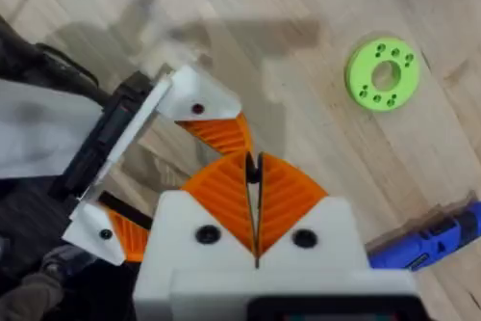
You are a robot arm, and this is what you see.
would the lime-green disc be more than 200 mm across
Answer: nope
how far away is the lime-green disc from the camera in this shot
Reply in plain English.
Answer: Approximately 415 mm.
